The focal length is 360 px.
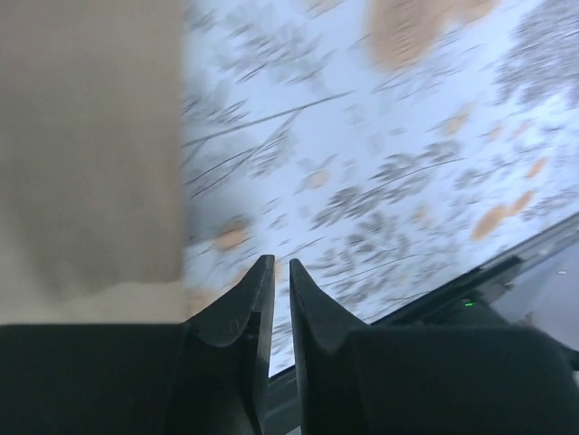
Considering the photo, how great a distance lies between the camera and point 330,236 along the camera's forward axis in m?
0.20

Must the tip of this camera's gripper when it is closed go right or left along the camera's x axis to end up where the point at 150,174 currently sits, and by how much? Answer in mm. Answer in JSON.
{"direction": "left", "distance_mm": 45}

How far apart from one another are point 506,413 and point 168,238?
13.5cm

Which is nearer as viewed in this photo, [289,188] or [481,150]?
[289,188]

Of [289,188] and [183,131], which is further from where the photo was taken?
[289,188]

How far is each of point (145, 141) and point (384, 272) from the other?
0.640 ft

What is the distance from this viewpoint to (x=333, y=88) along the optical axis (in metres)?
0.14

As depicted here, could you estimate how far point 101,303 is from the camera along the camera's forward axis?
0.15m

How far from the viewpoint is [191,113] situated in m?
0.12

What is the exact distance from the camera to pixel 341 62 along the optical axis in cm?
13.8

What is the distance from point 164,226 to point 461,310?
328 mm

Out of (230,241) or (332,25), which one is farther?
(230,241)

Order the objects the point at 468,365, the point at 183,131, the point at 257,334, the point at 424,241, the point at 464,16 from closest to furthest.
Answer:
the point at 468,365 < the point at 257,334 < the point at 183,131 < the point at 464,16 < the point at 424,241

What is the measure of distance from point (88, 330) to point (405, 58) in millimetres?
160

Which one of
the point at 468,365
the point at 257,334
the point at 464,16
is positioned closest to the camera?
the point at 468,365

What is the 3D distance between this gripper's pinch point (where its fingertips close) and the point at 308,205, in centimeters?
4.0

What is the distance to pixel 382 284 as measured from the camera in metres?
0.27

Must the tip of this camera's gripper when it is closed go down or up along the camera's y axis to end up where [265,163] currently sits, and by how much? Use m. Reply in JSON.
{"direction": "up", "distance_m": 0.042}

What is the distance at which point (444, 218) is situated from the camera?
25.7 centimetres

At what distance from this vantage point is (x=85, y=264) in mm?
133

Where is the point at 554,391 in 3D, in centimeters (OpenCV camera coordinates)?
(2.3, 1.4, 3.0)

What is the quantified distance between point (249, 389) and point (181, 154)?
0.08 meters

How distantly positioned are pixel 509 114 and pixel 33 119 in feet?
0.81

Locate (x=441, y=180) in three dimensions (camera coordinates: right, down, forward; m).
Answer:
(0.101, -0.025, 0.224)

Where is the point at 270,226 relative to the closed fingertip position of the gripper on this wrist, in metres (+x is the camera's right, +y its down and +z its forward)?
(-0.004, -0.015, 0.023)

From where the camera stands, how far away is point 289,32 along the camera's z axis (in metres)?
0.12

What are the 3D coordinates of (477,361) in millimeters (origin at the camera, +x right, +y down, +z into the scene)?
(17, 12, 31)
